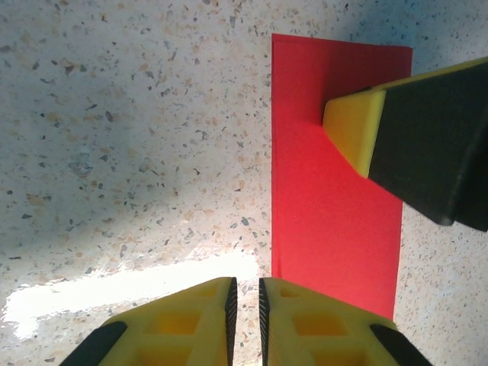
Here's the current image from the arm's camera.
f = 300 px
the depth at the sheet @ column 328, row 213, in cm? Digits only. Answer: 16.2
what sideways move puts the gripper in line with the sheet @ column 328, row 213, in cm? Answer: 4.3 to the right
